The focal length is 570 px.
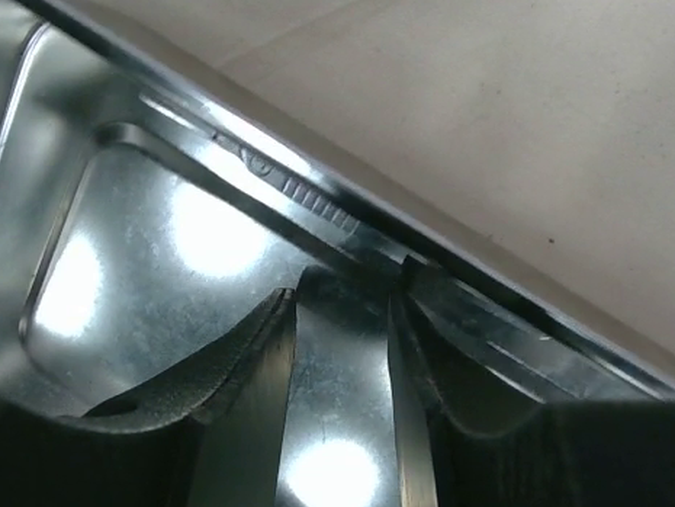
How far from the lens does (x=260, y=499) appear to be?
4.25 inches

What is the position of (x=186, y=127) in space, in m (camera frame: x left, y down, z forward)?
(0.040, -0.033, 0.150)

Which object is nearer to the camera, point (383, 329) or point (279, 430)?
point (279, 430)

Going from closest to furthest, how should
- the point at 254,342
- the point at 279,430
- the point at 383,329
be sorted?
the point at 254,342
the point at 279,430
the point at 383,329

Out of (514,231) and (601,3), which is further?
(514,231)

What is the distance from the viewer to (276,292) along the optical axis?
144 mm

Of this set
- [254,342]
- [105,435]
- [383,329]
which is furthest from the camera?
[383,329]

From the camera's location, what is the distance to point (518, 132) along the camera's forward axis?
0.422 feet

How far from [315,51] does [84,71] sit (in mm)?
63

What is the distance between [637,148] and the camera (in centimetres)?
12.3

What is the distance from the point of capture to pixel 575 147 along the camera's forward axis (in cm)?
12.6

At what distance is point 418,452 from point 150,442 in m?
0.040

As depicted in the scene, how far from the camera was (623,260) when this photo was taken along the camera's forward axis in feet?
0.433

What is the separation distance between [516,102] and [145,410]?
10.0 centimetres

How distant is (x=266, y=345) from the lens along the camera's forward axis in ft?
0.357

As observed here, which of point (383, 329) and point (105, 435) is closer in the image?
point (105, 435)

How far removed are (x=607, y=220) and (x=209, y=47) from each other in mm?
106

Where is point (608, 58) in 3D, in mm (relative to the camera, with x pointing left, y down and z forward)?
(-59, -43, 119)

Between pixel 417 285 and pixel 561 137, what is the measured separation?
49 millimetres

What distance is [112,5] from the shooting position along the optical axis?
5.62 inches

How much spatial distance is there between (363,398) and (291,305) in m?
0.040

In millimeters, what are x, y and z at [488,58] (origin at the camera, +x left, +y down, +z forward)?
(-34, -44, 125)

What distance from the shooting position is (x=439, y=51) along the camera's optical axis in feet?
0.417
